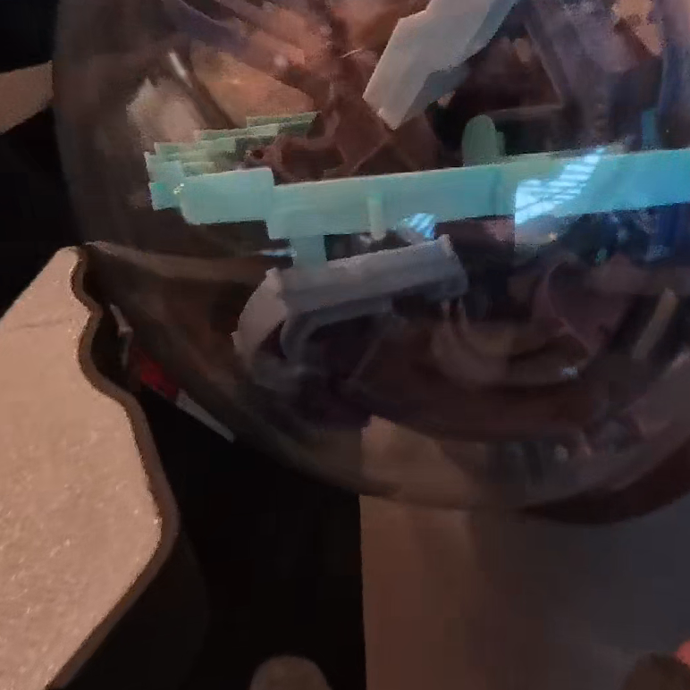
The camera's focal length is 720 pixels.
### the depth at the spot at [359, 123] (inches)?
4.0

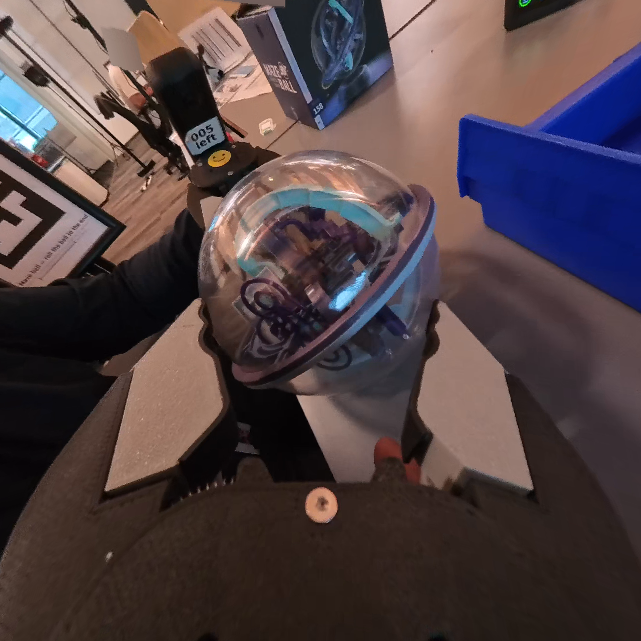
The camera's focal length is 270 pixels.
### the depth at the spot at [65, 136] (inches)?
196.1

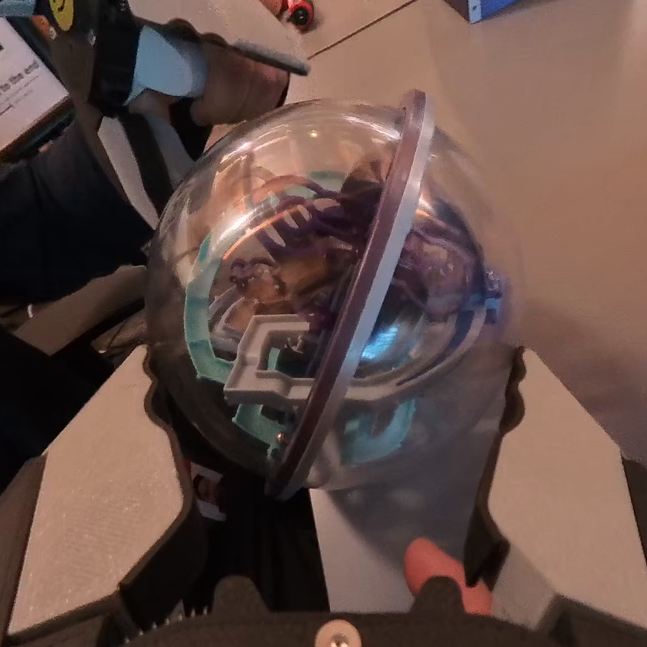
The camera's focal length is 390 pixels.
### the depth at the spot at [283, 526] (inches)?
16.0

